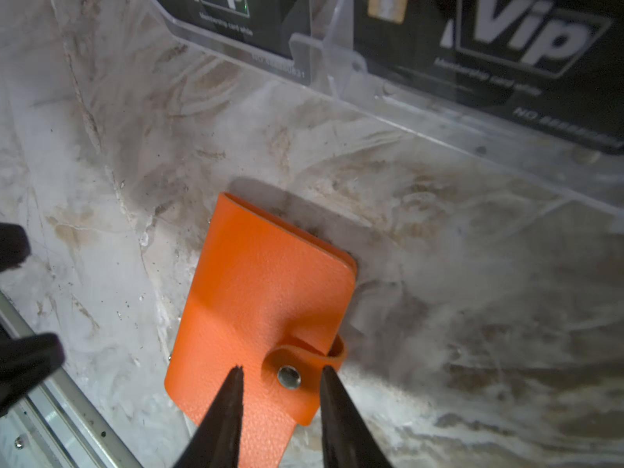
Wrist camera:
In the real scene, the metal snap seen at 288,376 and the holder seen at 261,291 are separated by 0.03 m, point to point.
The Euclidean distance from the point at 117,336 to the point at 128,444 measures 0.07 m.
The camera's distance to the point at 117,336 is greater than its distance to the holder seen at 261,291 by 0.05 m.
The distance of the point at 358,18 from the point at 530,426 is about 0.14 m.
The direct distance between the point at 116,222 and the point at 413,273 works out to 0.17 m.
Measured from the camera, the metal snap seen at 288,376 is 0.11 m away.
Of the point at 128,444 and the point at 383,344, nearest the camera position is the point at 383,344.
